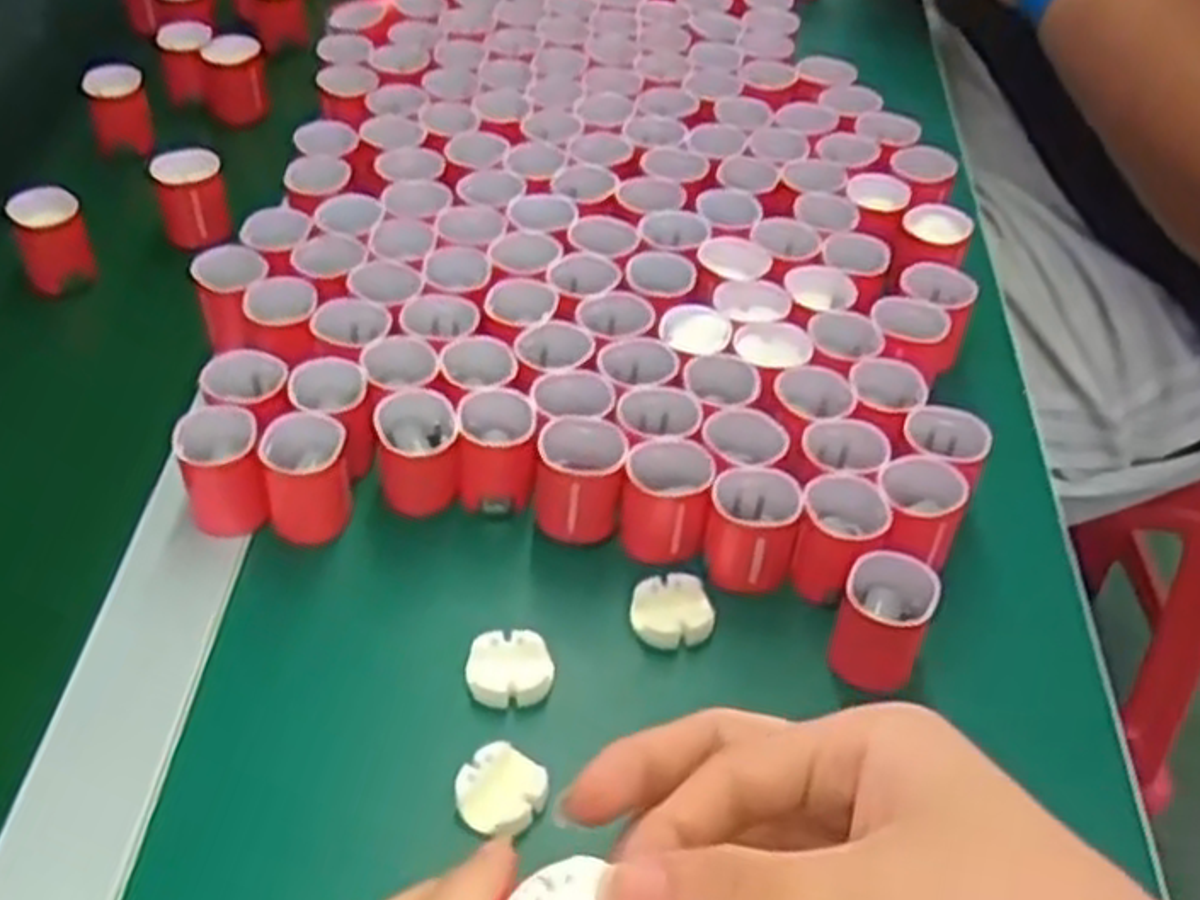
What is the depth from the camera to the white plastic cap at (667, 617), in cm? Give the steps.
Opposite edges: (628, 612), (715, 612)
True size across the view ≈ 2.9 cm
Size in pixels = 715 − 628 = 87 px
Focal length ≈ 1230 px
Depth = focal length × true size ÷ size in pixels = 1230 × 2.9 ÷ 87 = 41.0 cm
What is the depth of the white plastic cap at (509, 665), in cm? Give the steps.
Opposite edges: (464, 669), (555, 669)
True size across the view ≈ 2.9 cm
Size in pixels = 555 − 464 = 91 px
Depth = focal length × true size ÷ size in pixels = 1230 × 2.9 ÷ 91 = 39.2 cm
